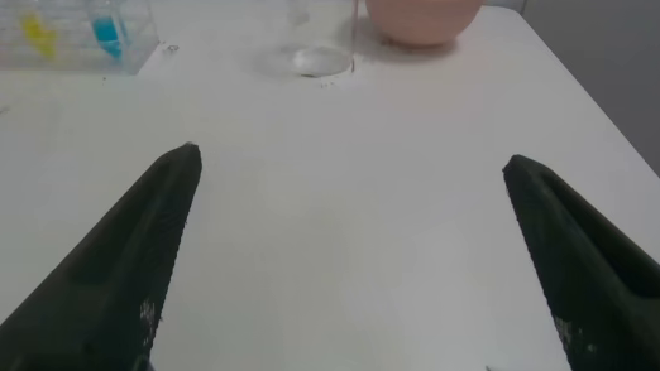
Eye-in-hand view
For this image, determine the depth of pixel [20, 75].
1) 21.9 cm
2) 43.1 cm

2)

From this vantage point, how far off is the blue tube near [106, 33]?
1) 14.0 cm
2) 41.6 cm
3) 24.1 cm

2)

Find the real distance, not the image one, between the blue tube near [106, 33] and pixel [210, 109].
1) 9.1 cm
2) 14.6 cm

2)

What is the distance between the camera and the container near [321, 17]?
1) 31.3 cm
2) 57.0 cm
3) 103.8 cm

2)

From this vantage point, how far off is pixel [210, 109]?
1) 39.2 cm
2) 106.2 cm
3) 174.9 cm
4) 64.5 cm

1)

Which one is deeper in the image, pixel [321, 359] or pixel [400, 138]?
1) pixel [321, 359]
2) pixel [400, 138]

2)

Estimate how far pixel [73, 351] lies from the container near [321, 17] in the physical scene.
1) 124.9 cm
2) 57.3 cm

2)

